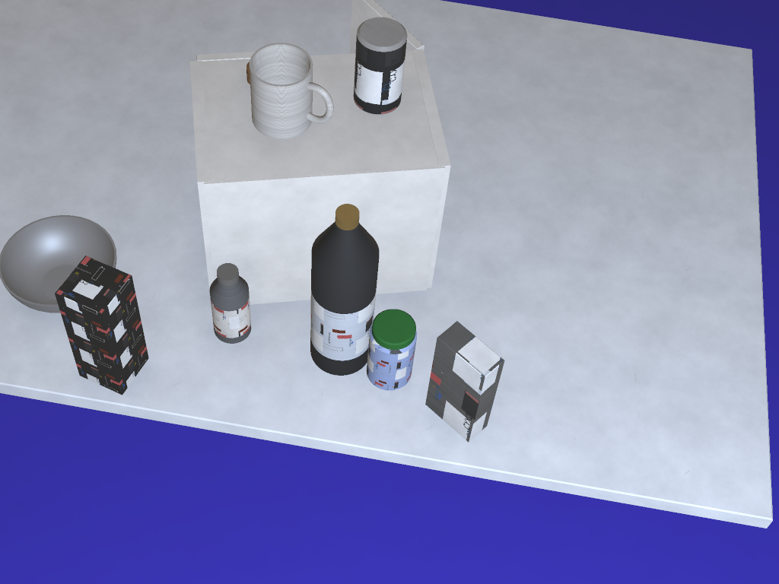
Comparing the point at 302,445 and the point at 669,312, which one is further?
the point at 669,312

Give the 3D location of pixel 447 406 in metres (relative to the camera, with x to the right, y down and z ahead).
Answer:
(0.080, 0.158, 1.544)

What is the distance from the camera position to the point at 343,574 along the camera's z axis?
7.070ft

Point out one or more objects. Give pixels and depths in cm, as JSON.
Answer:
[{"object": "can", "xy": [379, 65], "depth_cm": 146.1}, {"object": "jar", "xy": [391, 349], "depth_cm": 151.4}]

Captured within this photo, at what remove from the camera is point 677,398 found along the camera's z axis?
1.63 metres

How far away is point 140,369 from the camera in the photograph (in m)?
1.59

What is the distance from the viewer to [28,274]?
1.67m

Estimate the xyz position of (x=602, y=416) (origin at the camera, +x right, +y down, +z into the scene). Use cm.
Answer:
(30.5, 17.8, 159.9)

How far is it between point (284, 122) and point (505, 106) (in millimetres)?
599

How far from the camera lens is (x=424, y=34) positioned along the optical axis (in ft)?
6.74

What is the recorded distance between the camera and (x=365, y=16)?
5.564ft

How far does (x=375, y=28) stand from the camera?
1.46 metres

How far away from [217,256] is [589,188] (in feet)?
2.14

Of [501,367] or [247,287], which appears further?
[247,287]

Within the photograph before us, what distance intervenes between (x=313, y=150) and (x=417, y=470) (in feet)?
3.25

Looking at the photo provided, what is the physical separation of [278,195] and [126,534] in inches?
38.70

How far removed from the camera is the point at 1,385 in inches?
61.97
